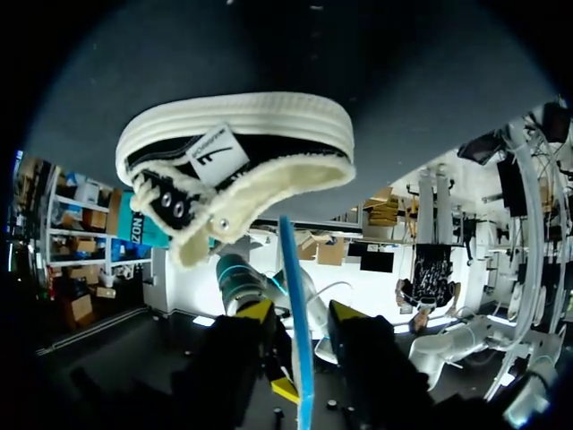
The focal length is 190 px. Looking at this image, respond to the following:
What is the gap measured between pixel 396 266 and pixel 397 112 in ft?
11.736

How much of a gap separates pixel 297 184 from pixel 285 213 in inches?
18.49

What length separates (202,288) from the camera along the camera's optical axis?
336.7 centimetres

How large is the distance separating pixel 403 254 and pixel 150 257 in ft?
16.014

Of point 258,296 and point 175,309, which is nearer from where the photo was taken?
point 258,296

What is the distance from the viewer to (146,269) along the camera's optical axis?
9.437ft

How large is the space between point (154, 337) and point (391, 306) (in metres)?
4.803

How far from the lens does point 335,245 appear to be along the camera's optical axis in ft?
6.153

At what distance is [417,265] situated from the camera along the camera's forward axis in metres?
1.456

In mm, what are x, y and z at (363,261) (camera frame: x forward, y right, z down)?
(3021, 1101, 543)

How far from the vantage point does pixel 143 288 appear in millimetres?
2953

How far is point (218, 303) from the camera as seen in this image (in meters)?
3.377

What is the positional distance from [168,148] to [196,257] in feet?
0.316

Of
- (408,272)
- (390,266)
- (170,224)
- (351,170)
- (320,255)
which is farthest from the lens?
(408,272)

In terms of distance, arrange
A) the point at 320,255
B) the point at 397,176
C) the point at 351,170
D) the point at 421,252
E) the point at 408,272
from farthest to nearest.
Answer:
the point at 408,272, the point at 320,255, the point at 421,252, the point at 397,176, the point at 351,170

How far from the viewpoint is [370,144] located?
0.161 m

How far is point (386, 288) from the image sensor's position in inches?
124.24

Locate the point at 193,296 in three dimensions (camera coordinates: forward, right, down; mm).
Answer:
(3360, -2228, 1421)

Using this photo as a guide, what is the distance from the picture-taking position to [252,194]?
0.574 ft

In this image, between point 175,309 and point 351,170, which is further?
point 175,309

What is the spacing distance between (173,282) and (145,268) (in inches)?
28.53

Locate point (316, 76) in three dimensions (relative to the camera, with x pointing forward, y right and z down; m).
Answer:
(0.087, 0.011, -0.094)

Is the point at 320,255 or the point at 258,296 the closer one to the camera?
the point at 258,296
